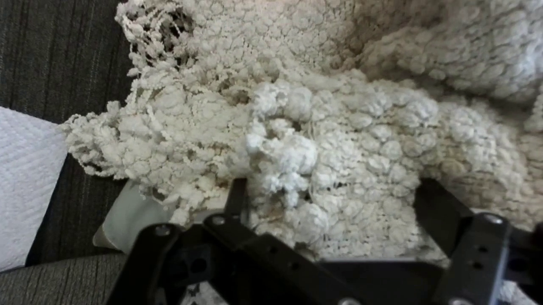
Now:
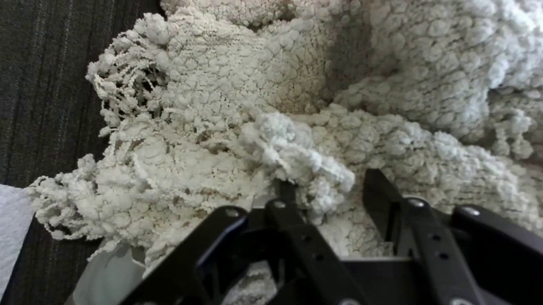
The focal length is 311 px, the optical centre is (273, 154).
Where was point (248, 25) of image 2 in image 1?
out of view
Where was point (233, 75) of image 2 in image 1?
[258, 20]
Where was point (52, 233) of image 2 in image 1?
[85, 168]
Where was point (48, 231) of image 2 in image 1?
[82, 166]
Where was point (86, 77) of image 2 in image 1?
[115, 18]
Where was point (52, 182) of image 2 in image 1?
[84, 120]
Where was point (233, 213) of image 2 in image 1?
on the gripper
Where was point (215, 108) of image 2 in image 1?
[237, 54]
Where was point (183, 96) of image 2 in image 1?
[208, 42]
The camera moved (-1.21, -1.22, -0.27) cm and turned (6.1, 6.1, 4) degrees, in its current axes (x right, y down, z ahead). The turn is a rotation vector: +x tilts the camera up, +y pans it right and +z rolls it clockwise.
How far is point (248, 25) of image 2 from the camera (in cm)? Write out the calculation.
Match in image 1: out of view, so can't triangulate
Depth by eye ≈ 29.0 cm
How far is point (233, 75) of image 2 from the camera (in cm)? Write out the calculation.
Match in image 1: (258, 20)
Lens distortion: small
With the camera's turn undone = (258, 20) rotated by (-6.1, -6.1, -4) degrees = (218, 59)
Shift in y = 59 - 75 = -16 px
Pixels from centre = 59 - 154 = -95 px
Depth = (focal length × move down - pixels from centre × move ahead) / shift = (311 × (-1.22) - (-95) × (-0.27)) / (-16) = (-379.42 - 25.65) / (-16) = -405.07 / (-16) = 25.3 cm
